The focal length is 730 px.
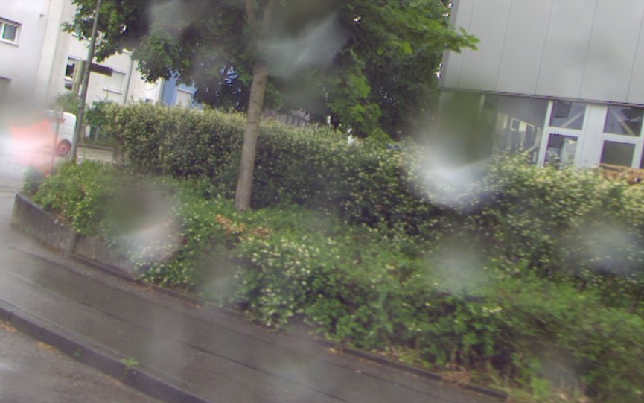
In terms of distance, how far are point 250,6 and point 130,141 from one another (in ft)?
13.8

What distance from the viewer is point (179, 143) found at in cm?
1108

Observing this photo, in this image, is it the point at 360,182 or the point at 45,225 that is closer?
the point at 360,182

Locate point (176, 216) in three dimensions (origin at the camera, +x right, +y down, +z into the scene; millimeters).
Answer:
(-1642, 164, 8118)

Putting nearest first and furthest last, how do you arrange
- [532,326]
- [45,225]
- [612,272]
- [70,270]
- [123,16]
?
[532,326] < [612,272] < [70,270] < [45,225] < [123,16]

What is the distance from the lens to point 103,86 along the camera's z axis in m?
47.5

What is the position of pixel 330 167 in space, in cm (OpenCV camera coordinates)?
(9, -41, 909)

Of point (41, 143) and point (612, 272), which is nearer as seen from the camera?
point (612, 272)

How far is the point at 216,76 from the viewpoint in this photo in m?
16.2

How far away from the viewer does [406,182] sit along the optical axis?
8.19 m

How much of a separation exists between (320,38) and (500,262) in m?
3.58

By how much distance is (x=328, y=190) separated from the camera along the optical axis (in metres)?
9.13

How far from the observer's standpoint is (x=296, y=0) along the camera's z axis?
909cm

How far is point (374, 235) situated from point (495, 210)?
1.25 m

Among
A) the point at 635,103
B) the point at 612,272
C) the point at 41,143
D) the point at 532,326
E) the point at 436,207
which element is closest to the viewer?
the point at 532,326

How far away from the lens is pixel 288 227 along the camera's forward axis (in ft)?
26.5

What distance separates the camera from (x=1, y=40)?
136 ft

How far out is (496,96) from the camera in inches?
708

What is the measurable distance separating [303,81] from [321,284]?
1192 cm

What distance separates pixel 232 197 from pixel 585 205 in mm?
4372

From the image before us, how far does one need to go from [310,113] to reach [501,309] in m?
18.2

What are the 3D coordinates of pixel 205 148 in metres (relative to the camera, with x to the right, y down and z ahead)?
(-1.74, -0.75, 10.71)
